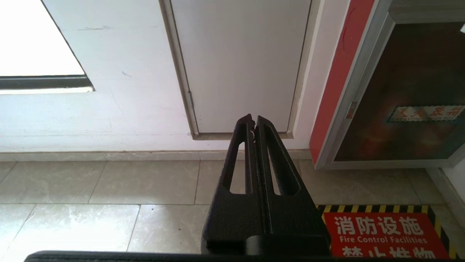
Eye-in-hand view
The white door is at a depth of 1009 mm.
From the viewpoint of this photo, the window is 1075 mm away.
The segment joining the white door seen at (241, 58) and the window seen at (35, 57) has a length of 935 mm.
